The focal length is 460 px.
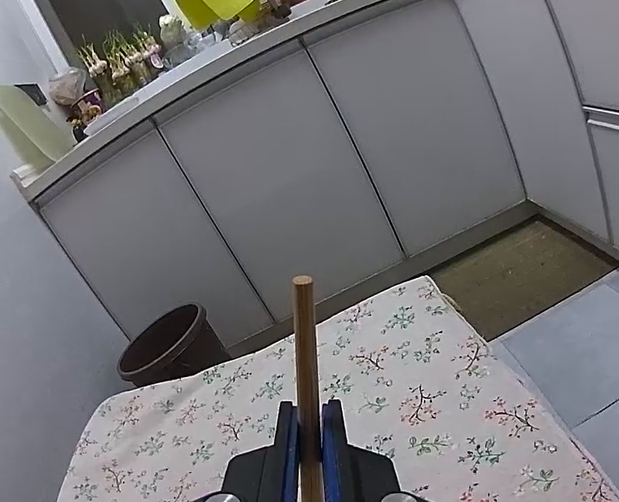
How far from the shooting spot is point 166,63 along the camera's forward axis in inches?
59.74

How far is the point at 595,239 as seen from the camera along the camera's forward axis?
928 millimetres

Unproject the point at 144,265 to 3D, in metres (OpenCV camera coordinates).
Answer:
(-0.434, 0.032, 1.154)

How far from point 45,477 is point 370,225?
0.953 metres

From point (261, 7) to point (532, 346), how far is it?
4.065 feet

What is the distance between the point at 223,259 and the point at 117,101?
0.826 m

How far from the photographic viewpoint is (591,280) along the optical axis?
92.2cm

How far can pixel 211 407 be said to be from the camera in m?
0.623

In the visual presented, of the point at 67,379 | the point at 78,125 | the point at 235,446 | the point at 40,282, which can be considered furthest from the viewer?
the point at 78,125

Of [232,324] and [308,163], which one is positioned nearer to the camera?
[308,163]

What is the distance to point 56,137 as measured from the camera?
1220 millimetres

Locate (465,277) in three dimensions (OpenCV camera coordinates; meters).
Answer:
(0.418, 0.066, 1.179)

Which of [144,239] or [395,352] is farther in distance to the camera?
[144,239]

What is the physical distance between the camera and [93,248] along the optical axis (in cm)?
112.2

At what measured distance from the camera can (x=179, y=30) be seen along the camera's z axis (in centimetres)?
149.4

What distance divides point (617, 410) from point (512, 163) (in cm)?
75.2

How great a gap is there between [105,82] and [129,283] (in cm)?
82.8

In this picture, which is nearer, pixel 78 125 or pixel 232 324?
pixel 232 324

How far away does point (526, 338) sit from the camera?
881 millimetres

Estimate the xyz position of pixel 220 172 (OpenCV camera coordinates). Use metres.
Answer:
(-0.216, -0.194, 1.095)

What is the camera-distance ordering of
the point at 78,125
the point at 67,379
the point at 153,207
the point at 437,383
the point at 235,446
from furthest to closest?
the point at 78,125 > the point at 153,207 > the point at 67,379 > the point at 235,446 > the point at 437,383

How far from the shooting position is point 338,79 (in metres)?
1.049

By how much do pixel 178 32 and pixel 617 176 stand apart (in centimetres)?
145.6
